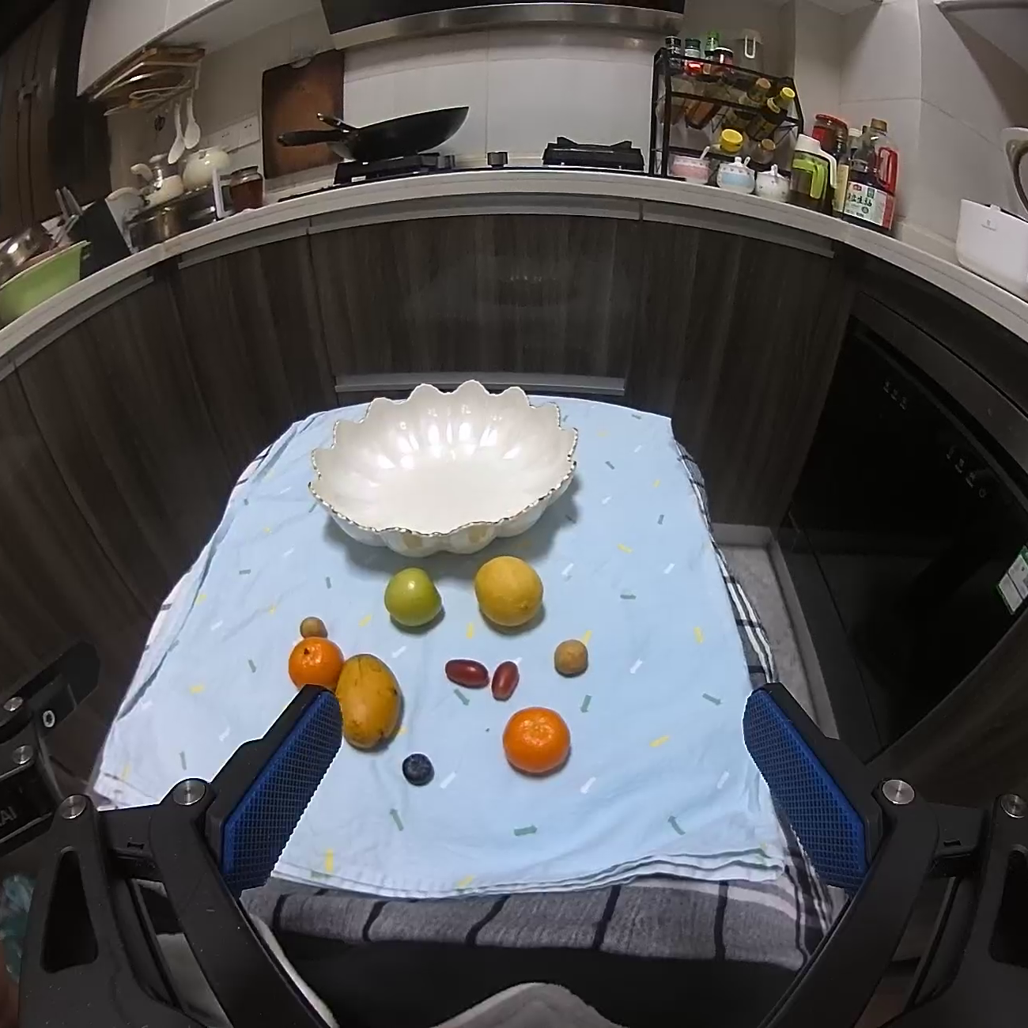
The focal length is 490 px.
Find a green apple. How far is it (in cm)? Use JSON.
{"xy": [414, 601], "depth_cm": 38.4}
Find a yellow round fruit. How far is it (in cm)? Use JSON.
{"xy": [506, 587], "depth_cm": 38.1}
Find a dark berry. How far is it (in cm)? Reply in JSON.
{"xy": [418, 769], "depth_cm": 30.2}
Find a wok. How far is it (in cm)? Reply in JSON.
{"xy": [401, 137], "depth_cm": 71.3}
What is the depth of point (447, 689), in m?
0.363
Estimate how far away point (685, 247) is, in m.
0.685
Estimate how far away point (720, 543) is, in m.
1.145
